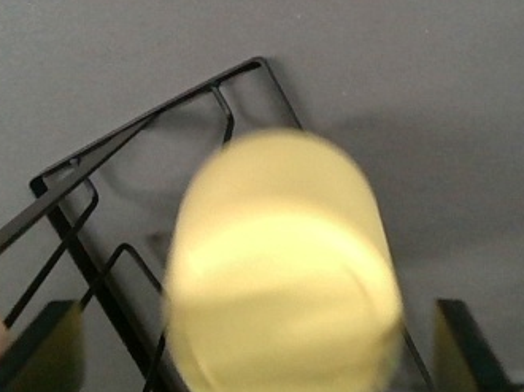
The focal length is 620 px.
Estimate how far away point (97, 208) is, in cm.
31.3
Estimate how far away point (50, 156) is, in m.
0.309
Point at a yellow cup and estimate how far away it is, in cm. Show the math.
Position in the image: (283, 299)
Endpoints: (166, 313), (389, 259)
Apparent size = sqrt((389 - 166)^2 + (313 - 259)^2) = 229 px
Physical size ≈ 5.9 cm
Depth = focal length * physical size / apparent size = 620 * 5.9 / 229 = 16.0 cm
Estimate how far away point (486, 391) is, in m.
0.113
